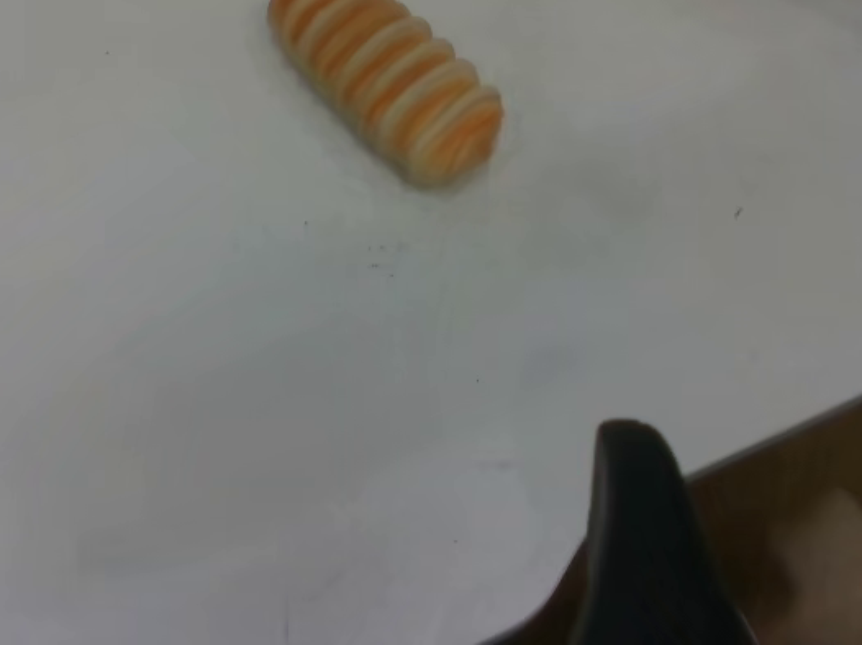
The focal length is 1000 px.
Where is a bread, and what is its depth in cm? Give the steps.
Position in the image: (384, 69)
Opposite edges: (339, 116), (429, 27)
Size in pixels = √((429 − 339)² + (116 − 27)²) = 127 px
Actual size ≈ 5.9 cm
Depth = focal length × actual size ÷ size in pixels = 1000 × 5.9 ÷ 127 = 46.5 cm
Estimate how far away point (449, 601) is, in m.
0.365
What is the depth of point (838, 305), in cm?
43.5
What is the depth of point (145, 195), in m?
0.463
